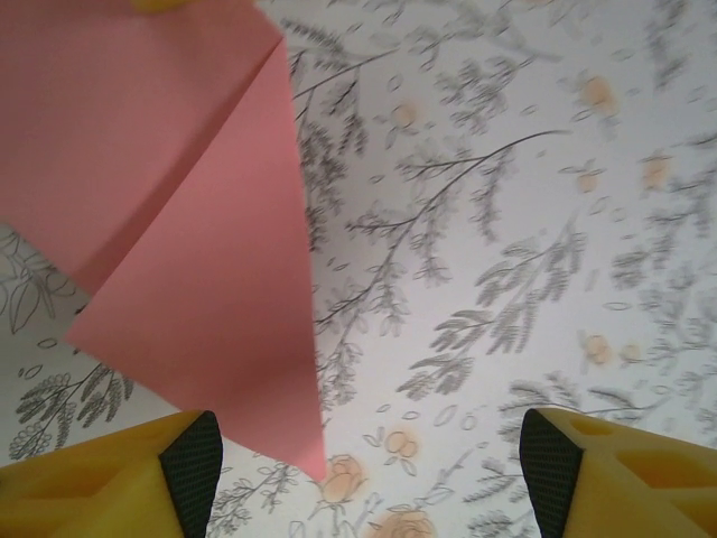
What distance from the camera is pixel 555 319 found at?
0.192 metres

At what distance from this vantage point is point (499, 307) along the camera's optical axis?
186 mm

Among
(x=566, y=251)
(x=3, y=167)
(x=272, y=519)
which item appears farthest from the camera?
(x=566, y=251)

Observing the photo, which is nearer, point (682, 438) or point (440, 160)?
point (440, 160)

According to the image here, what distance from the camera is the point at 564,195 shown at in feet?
0.634

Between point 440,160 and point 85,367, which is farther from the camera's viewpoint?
point 440,160

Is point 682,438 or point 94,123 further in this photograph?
point 682,438

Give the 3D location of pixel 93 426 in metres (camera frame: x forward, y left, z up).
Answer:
(0.150, 0.093, -0.054)

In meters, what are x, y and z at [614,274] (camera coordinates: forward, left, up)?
(0.199, -0.116, -0.002)

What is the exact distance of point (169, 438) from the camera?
7.6cm

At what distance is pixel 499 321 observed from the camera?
0.609ft

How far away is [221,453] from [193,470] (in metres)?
0.016

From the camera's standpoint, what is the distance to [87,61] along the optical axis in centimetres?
13.9

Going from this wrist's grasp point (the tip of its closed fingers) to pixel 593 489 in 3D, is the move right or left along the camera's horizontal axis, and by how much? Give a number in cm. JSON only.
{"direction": "right", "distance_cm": 3.3}

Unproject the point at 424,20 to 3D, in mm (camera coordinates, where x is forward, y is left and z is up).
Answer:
(178, -25, 102)

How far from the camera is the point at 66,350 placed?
0.485 feet

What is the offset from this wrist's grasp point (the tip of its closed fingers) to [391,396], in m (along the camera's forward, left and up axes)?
(0.081, -0.010, -0.016)

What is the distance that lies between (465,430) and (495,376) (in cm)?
2.6

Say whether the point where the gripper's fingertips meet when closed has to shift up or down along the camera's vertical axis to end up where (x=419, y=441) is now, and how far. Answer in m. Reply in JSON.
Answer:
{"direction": "down", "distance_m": 0.035}

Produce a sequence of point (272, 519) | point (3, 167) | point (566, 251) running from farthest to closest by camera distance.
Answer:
1. point (566, 251)
2. point (272, 519)
3. point (3, 167)

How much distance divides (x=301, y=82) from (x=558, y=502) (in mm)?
156

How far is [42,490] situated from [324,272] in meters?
0.114

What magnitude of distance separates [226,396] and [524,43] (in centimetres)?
19.1

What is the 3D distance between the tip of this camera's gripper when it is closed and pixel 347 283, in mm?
83

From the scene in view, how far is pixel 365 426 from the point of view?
0.564ft

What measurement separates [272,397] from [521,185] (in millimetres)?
135

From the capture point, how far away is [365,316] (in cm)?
17.2
